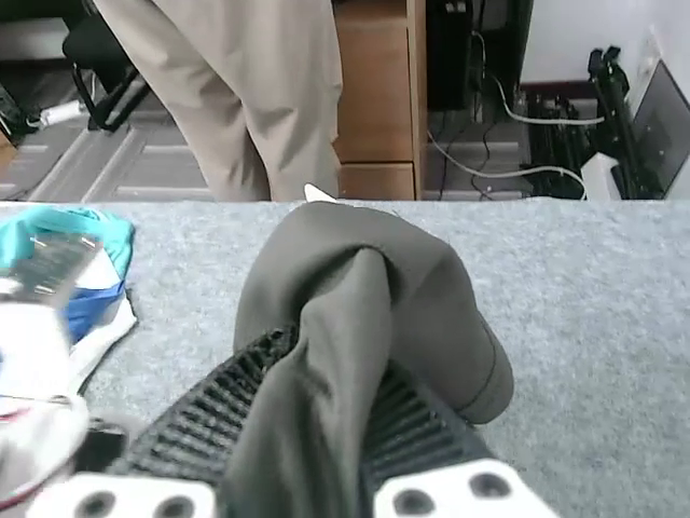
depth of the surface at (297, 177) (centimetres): 87.6
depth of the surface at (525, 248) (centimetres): 45.6
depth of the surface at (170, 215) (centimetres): 58.8
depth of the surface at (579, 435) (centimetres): 35.8
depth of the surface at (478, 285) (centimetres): 44.5
